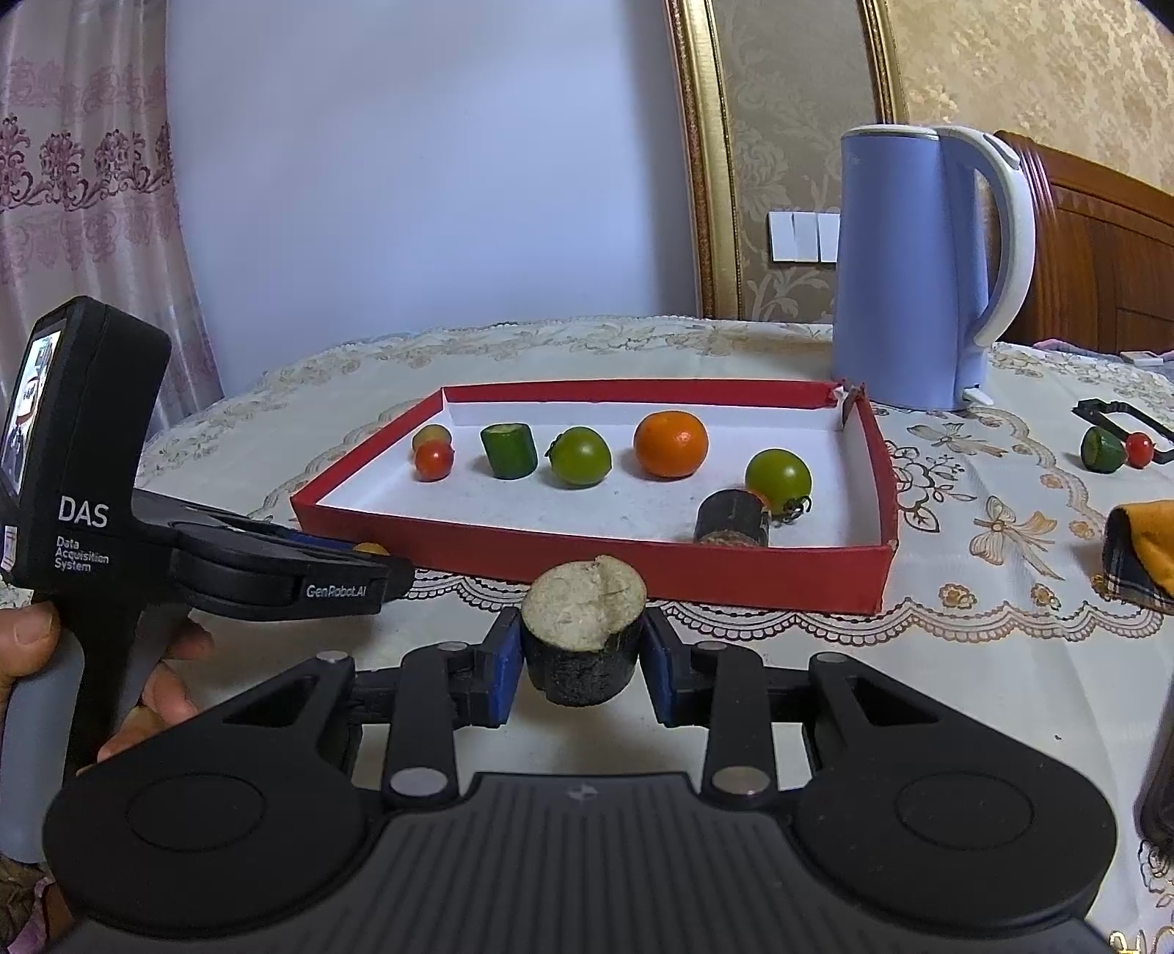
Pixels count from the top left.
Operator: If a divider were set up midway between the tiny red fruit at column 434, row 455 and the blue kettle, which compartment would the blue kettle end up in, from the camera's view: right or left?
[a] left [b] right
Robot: b
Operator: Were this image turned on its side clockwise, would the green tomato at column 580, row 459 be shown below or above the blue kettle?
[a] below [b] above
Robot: b
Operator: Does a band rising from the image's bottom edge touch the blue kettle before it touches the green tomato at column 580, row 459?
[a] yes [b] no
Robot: b
